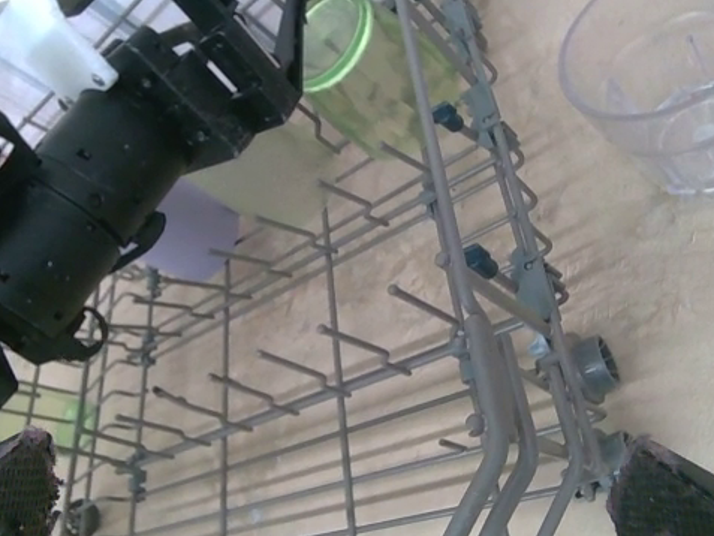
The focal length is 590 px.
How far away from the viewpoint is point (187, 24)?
0.25 m

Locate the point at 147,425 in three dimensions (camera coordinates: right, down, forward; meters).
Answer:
(-0.182, 0.137, 0.503)

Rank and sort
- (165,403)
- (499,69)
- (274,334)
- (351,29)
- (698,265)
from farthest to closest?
(165,403), (274,334), (499,69), (351,29), (698,265)

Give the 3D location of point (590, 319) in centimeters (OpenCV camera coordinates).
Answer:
(12.3, 2.7, 31.7)

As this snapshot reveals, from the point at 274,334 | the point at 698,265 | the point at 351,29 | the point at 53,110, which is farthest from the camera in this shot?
the point at 53,110

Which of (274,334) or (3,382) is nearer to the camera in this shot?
(3,382)

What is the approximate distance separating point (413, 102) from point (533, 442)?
24.4 cm

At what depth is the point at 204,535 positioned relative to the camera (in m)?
0.44

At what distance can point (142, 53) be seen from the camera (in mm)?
234

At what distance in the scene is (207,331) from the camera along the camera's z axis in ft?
1.73

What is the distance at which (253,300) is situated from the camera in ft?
1.64

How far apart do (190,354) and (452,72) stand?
1.085 ft

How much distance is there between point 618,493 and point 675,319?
22.9 cm

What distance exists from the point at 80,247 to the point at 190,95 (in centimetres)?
7.8

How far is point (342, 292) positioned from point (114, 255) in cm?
21.2

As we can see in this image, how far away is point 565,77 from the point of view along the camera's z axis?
27.2 cm

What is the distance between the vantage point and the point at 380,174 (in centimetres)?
45.6

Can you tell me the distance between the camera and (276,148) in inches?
15.23

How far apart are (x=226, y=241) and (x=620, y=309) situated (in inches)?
11.79

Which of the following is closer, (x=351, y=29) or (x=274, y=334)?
(x=351, y=29)

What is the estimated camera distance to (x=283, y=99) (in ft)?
0.85

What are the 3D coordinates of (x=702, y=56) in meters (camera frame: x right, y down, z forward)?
(0.174, -0.107, 0.304)

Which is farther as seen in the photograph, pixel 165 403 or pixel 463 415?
pixel 165 403
